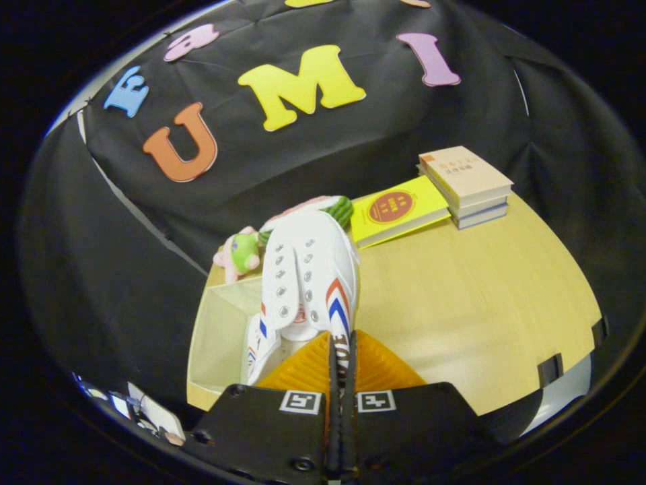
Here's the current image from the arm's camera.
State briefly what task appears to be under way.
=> Handling a white shoe by a box
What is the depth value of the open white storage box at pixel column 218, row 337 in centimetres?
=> 43.1
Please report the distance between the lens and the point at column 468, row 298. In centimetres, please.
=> 36.6
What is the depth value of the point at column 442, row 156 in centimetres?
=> 55.6
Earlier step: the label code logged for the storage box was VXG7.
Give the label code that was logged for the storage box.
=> VXG7
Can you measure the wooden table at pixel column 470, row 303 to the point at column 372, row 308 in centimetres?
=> 21.8
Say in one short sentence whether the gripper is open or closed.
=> The gripper appears closed, with its fingers pinched together on the shoe.
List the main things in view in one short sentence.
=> A white shoe, an open pale box, a pink and green toy, a watermelon-patterned item, a yellow book, a stack of books and colourful letters are in view.
